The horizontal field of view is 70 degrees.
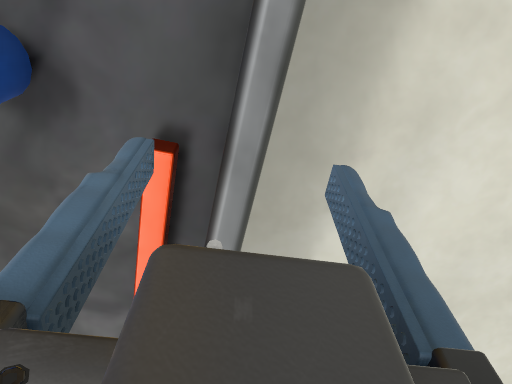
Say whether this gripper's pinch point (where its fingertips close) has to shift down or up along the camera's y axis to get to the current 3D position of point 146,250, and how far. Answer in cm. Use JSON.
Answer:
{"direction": "down", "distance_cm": 5.1}

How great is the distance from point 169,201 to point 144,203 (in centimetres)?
1.6

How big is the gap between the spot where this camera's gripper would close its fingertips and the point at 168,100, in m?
0.081

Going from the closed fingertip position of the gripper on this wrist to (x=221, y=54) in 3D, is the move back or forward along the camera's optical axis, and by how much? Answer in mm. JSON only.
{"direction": "forward", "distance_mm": 37}

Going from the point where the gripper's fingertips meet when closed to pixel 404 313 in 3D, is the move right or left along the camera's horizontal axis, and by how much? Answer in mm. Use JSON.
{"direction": "right", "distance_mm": 43}

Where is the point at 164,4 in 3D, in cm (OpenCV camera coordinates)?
(-4.8, -9.9, 19.3)

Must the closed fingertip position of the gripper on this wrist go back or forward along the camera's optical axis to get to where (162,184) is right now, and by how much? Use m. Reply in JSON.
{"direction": "forward", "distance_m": 0.057}

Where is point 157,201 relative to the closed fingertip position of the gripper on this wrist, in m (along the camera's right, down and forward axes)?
(-0.057, 0.017, 0.063)

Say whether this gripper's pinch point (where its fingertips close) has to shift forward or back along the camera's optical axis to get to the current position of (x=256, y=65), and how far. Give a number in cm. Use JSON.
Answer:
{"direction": "forward", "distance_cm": 2.8}

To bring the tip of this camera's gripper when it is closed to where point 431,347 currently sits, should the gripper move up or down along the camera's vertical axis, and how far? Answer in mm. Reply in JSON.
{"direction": "down", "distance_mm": 46}

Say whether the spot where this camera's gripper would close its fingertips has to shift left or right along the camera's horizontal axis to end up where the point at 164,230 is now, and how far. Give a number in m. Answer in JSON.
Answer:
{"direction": "left", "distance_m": 0.055}

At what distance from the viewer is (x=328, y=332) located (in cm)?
4.1

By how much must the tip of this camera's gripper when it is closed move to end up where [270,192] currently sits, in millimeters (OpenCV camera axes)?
(55, 13, 1056)

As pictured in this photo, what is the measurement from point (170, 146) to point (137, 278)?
104mm

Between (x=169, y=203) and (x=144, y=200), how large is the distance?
0.016 m

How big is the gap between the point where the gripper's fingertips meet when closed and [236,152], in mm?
55

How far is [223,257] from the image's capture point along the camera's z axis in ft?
0.160

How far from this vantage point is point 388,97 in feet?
3.507

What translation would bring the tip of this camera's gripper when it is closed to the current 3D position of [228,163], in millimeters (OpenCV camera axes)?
(-11, -7, 58)

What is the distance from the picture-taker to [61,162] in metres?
0.238
